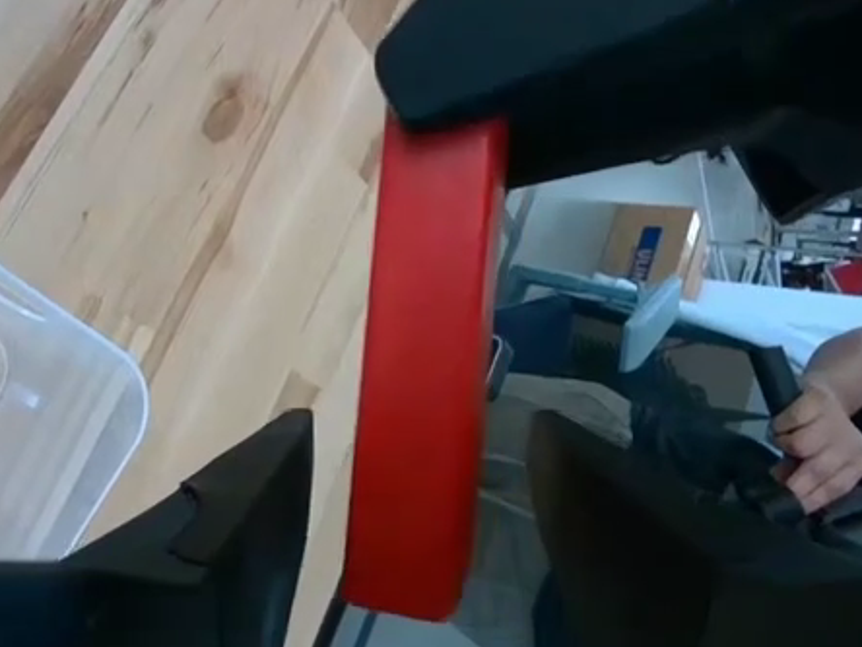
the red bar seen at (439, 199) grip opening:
18mm
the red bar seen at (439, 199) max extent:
73mm
